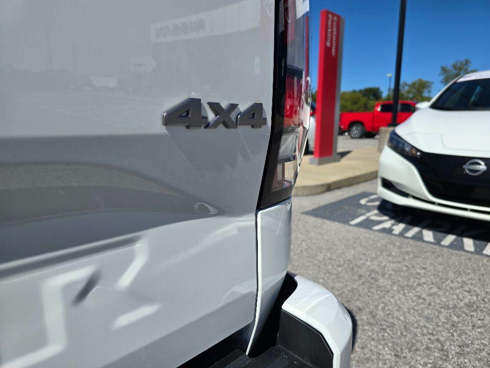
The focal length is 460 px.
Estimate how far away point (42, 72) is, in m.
2.337
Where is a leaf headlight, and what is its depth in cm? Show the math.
Pixel: (403, 146)
Edge pixels: (388, 137), (420, 156)
Apparent span = sqrt((420 - 388)**2 + (156 - 137)**2) = 37 px
Real span ~ 32.0 cm
Depth = focal length * real span / apparent span = 460 * 32.0 / 37 = 397.8 cm
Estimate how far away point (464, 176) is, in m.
3.673
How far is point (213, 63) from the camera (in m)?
2.469
